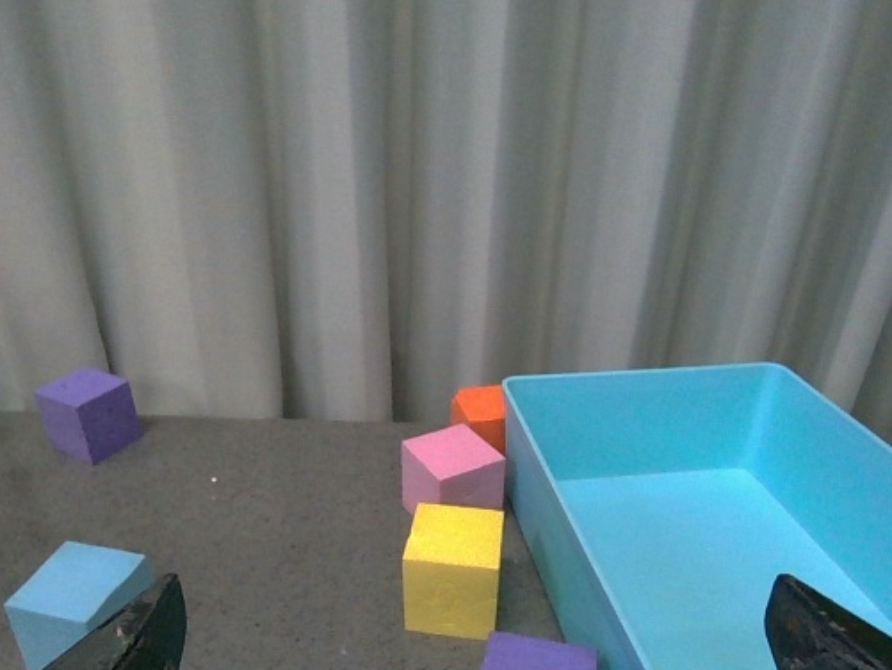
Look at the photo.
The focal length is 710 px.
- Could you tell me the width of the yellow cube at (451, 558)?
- The true width of the yellow cube at (451, 558) is 2.3 in.
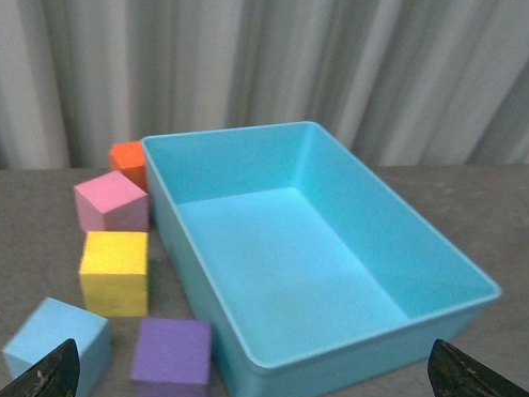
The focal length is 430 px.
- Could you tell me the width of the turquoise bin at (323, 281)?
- The true width of the turquoise bin at (323, 281) is 9.6 in.
